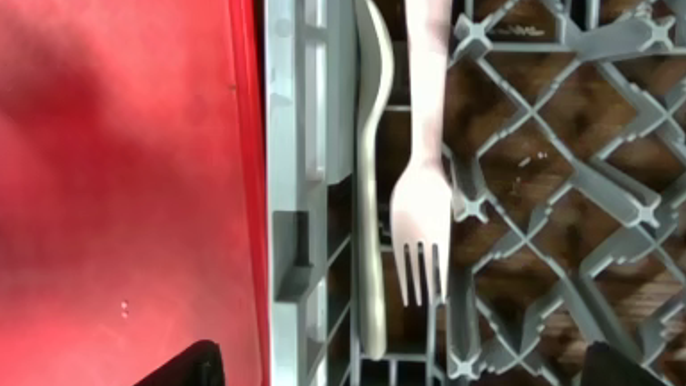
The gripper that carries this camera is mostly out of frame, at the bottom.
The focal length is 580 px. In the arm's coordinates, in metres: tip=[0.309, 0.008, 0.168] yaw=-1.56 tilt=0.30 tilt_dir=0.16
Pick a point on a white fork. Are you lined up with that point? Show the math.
White fork: pixel (426, 177)
Spot straight below the gripper: (419, 200)
Error right in the picture ≈ 0.003 m
Error up in the picture ≈ 0.009 m
Picture right, in the arm's axes = (cos(yaw), sin(yaw)) = (cos(-1.56), sin(-1.56)) = (0.011, -1.000)
Picture up, in the arm's axes = (-sin(yaw), cos(yaw)) = (1.000, 0.011)
Move = error right × picture right + error up × picture up = 0.003 × (0.011, -1.000) + 0.009 × (1.000, 0.011) = (0.009, -0.003) m
Goal = tip + move = (0.309, 0.008) + (0.009, -0.003) = (0.318, 0.005) m
Length of the move = √(0.009² + (-0.003)²) = 0.009 m
Lined up (within 0.02 m)? 0.009 < 0.02, so yes
